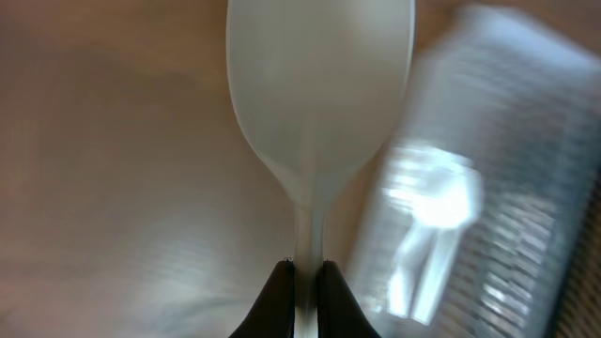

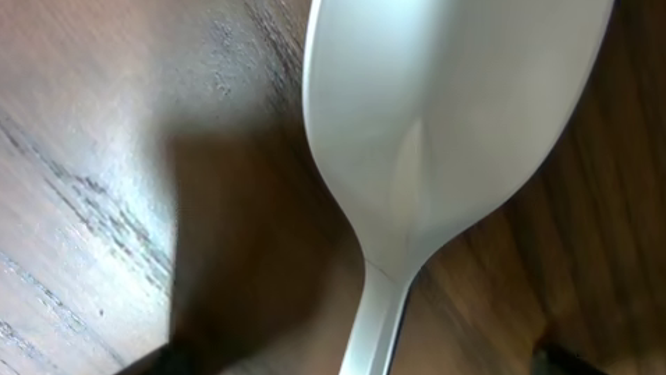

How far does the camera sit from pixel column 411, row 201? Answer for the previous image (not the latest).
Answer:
Approx. 320 mm.
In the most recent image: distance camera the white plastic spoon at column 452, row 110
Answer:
Approx. 66 mm.
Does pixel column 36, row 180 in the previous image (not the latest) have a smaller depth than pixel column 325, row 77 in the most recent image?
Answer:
No.
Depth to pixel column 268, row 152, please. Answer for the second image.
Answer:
Approx. 76 mm.
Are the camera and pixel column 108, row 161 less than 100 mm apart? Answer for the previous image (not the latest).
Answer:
No.
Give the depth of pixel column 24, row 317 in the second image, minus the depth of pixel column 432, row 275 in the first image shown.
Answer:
-233 mm.
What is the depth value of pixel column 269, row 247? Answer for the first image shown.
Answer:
Approx. 291 mm.
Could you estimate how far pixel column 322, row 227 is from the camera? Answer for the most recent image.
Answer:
Approx. 81 mm.
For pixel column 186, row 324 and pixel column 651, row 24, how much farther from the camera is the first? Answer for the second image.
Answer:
Approx. 25 mm.
